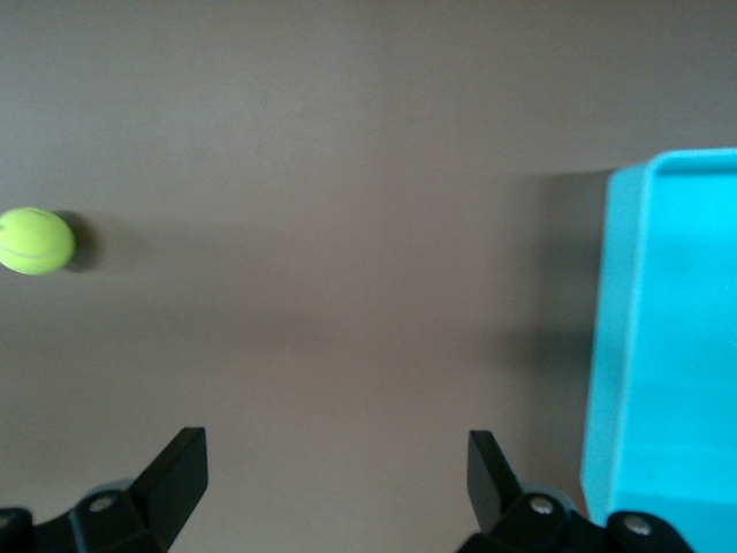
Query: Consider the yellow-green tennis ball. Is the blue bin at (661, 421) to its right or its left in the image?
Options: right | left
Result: right
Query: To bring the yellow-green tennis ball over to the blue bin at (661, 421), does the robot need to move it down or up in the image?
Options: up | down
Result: down
